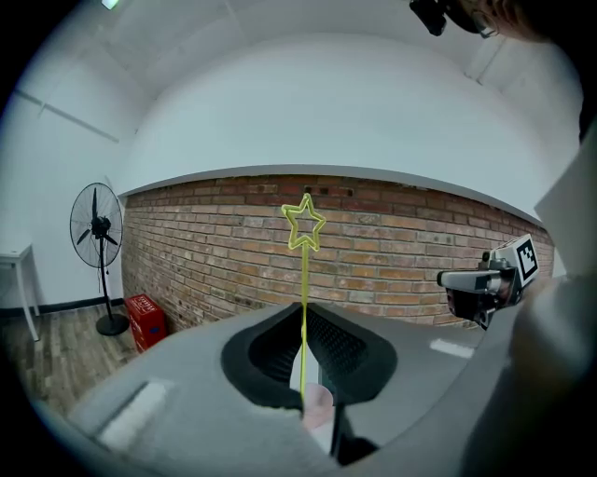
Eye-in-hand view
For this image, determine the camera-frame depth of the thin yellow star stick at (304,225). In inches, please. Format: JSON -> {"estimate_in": 24.9}
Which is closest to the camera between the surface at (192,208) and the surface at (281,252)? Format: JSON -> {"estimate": "surface at (281,252)"}
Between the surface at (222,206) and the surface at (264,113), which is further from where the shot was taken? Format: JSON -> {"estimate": "surface at (222,206)"}
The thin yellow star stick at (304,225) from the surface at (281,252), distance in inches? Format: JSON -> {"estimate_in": 6.4}
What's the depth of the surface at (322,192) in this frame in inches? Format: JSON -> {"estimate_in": 24.7}
